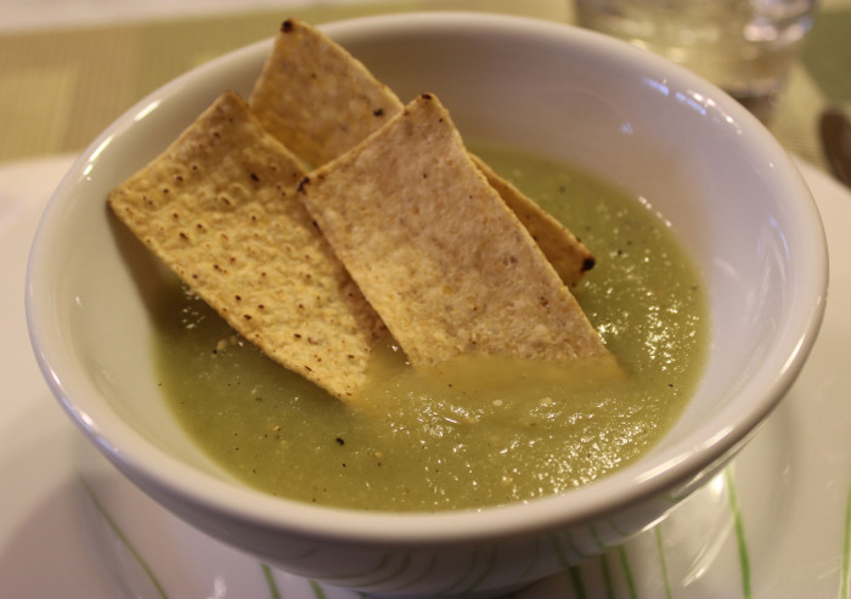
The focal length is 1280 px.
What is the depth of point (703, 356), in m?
0.301
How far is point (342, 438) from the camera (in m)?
0.285
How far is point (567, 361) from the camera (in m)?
0.296
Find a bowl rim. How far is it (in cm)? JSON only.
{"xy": [421, 523], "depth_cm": 22.5}
